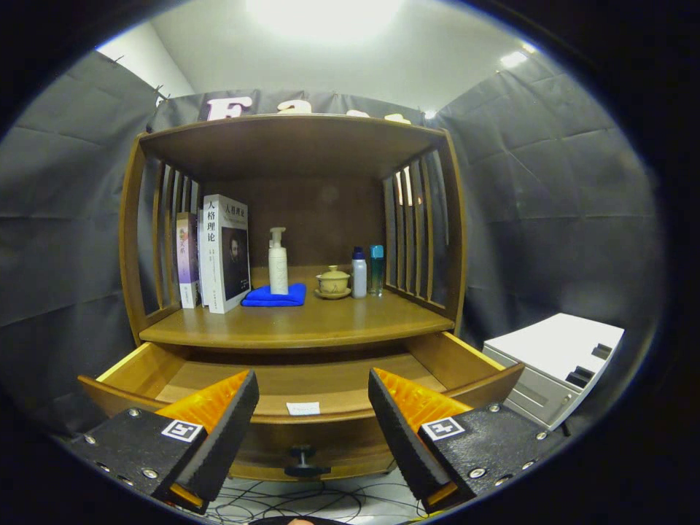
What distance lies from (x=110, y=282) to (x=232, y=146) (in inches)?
30.29

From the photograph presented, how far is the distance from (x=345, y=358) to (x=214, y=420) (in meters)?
0.416

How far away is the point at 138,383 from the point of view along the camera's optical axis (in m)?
0.191

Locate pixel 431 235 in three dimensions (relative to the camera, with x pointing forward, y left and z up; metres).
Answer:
(0.451, -0.161, 0.060)

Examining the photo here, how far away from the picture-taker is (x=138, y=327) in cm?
25.7

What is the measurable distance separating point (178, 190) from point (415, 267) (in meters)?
0.574

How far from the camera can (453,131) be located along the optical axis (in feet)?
3.738

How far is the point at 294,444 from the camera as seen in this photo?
16.2cm

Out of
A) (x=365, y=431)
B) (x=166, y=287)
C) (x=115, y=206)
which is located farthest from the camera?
(x=115, y=206)

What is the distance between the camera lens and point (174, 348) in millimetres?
331

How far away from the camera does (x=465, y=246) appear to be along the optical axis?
35.6cm

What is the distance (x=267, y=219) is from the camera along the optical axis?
2.045 feet

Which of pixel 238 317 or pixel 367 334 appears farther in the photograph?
pixel 238 317

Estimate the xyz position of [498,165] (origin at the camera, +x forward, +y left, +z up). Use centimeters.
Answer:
(93.3, -77.5, 55.9)

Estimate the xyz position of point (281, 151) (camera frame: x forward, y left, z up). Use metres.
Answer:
(0.425, 0.131, 0.264)

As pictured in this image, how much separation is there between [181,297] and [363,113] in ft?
4.771

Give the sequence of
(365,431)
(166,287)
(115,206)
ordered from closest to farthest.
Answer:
(365,431) → (166,287) → (115,206)

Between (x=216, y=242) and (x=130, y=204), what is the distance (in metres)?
0.190

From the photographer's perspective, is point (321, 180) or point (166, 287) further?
point (321, 180)

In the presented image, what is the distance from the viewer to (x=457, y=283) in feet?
1.213

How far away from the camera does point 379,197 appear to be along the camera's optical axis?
69.7 cm

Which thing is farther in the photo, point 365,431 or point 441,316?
point 441,316

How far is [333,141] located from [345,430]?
49.7cm
